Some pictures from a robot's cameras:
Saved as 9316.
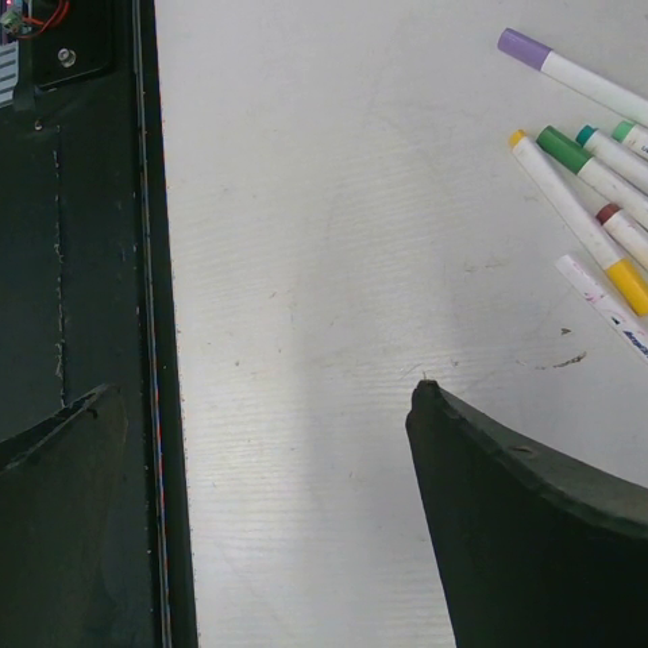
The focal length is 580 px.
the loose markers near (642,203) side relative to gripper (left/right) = right
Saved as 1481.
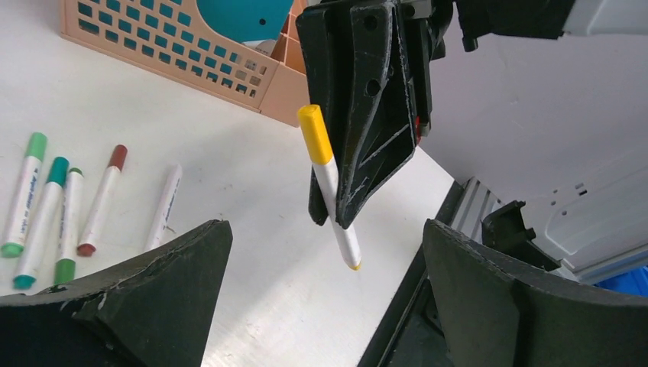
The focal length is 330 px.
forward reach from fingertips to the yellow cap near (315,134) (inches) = 2.0
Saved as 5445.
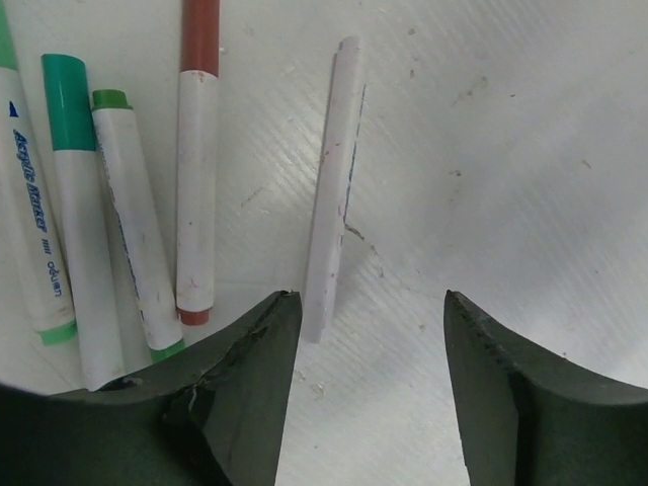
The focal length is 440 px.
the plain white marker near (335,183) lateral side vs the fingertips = left
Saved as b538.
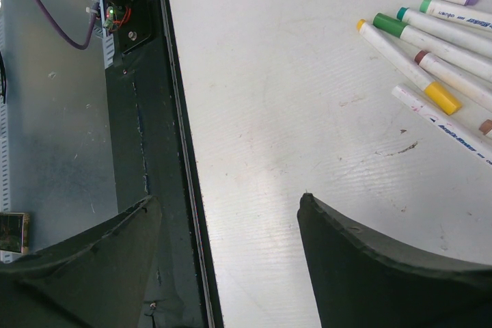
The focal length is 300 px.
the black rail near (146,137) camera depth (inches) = 17.1
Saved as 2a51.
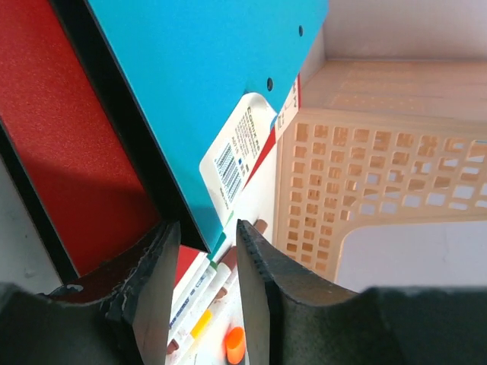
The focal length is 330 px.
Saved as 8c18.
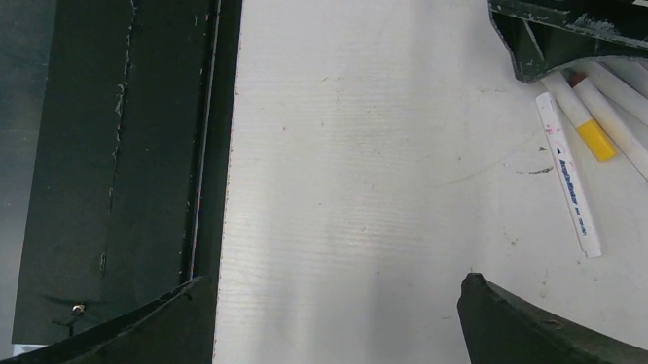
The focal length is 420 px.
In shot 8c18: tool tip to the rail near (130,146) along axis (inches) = 7.2
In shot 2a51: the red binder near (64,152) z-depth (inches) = 4.0
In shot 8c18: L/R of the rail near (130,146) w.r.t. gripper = left
